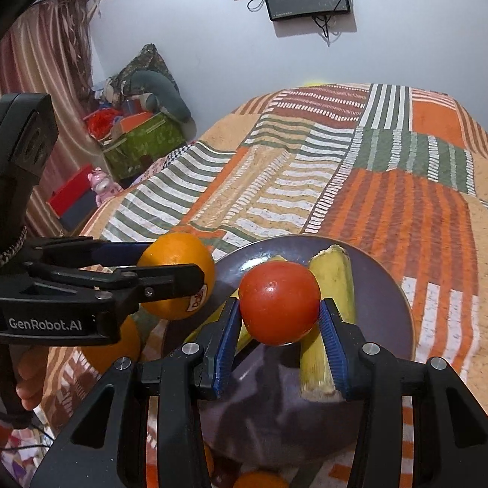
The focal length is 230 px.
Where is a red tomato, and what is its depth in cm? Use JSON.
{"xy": [279, 294], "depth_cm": 10.7}
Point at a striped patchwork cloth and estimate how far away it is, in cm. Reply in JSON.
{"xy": [388, 170], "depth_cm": 29.5}
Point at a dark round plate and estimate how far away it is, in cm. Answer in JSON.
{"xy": [261, 424], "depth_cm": 12.2}
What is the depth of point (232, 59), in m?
0.979
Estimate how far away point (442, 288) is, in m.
0.160
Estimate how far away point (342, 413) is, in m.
0.115
